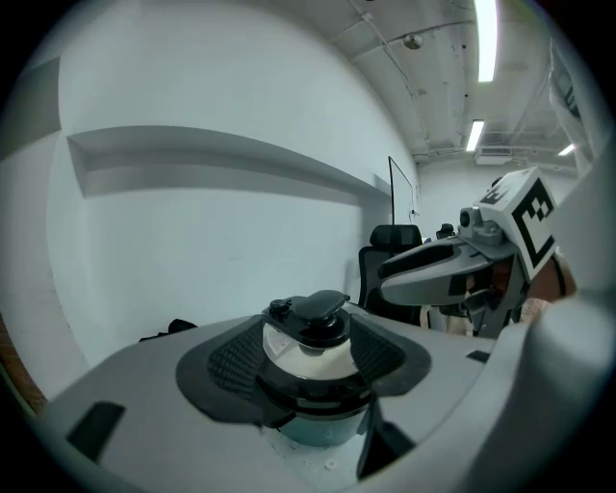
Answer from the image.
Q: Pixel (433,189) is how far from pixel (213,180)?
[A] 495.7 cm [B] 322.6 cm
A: A
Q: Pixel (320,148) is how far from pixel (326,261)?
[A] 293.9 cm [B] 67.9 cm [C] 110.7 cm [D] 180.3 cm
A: B
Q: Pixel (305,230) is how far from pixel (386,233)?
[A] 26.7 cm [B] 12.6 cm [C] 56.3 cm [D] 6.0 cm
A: C
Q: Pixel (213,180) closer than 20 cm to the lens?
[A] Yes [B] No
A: B
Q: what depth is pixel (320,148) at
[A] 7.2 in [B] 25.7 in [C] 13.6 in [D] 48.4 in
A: B
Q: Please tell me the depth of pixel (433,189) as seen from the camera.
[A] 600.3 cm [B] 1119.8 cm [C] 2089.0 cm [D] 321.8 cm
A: D
